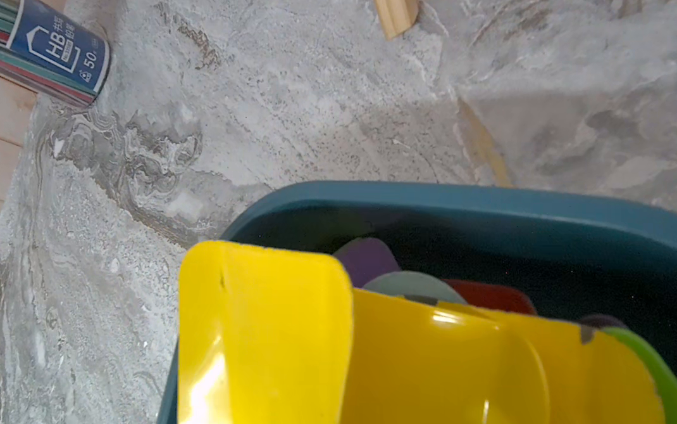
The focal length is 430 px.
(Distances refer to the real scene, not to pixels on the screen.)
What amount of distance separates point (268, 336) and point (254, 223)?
0.152 ft

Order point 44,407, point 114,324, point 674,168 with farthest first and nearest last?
point 44,407
point 114,324
point 674,168

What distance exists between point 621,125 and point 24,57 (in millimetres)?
406

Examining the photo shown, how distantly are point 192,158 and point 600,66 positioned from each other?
0.229 m

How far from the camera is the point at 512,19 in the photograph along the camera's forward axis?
0.177 m

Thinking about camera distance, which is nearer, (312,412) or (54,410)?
(312,412)

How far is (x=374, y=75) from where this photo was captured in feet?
0.690

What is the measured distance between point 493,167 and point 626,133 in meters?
0.043

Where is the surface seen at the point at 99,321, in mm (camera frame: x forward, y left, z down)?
(300, 172, 73)

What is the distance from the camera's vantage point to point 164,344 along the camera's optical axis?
9.99 inches

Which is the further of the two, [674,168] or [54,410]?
[54,410]

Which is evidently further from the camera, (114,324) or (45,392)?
(45,392)

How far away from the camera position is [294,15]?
25.4cm

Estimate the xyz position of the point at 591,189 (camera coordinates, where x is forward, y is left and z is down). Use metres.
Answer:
(0.145, -0.086, -0.007)

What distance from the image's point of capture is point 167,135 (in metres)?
0.305

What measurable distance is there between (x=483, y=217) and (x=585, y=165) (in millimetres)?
72

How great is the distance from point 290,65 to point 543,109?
0.141 meters

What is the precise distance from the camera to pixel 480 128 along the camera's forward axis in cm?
17.3

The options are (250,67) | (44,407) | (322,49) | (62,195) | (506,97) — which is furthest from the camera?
(62,195)

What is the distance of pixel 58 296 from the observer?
34.5 cm

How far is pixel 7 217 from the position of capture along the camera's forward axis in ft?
1.472

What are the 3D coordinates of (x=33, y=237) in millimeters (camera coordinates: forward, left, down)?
(397, 287, 23)

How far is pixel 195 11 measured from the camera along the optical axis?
320 millimetres
